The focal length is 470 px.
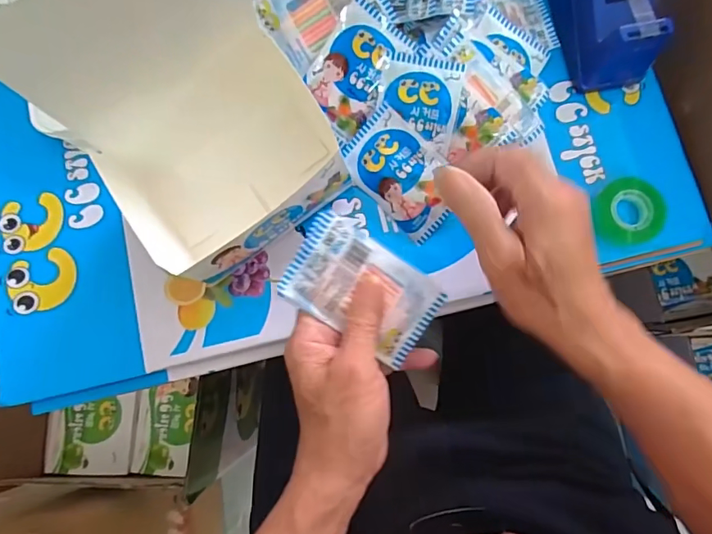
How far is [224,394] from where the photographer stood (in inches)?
23.79

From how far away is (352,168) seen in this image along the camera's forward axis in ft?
1.305

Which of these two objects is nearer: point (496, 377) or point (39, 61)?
point (39, 61)

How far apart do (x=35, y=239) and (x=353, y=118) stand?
0.921ft

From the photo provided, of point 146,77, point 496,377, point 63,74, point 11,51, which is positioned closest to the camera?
point 11,51

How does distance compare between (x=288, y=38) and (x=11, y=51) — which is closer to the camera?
(x=11, y=51)

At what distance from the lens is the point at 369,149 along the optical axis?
39.0 centimetres

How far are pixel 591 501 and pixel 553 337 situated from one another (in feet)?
0.690

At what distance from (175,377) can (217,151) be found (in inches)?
7.24

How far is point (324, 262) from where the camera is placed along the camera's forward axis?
0.318m

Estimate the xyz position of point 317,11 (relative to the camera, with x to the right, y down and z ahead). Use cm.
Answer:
(-2.9, -19.8, 36.7)

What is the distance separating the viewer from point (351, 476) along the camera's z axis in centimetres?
28.2

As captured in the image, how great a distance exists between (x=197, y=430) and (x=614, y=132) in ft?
1.697

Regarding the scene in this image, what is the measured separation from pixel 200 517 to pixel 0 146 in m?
0.643

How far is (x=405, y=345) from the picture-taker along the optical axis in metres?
0.332

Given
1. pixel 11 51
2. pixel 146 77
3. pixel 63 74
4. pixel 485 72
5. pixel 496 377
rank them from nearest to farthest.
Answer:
pixel 11 51, pixel 63 74, pixel 146 77, pixel 485 72, pixel 496 377

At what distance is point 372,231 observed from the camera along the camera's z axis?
0.395 metres

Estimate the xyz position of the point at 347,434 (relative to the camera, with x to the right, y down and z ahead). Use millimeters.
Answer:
(-4, 97, 274)

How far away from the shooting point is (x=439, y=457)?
415mm

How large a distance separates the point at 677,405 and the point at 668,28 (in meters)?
0.277

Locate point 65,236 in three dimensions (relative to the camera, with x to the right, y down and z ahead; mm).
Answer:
(-239, -25, 406)

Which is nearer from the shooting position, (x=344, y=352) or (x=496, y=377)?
(x=344, y=352)

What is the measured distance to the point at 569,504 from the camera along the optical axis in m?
0.388
